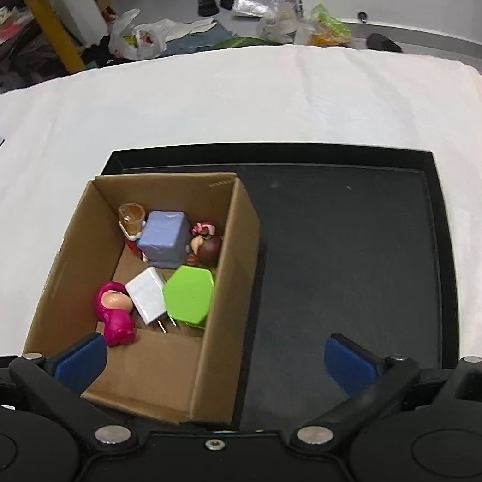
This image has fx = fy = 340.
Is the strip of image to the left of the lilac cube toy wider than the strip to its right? No
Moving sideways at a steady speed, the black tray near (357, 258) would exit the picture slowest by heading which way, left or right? Left
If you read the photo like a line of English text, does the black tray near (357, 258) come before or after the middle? After
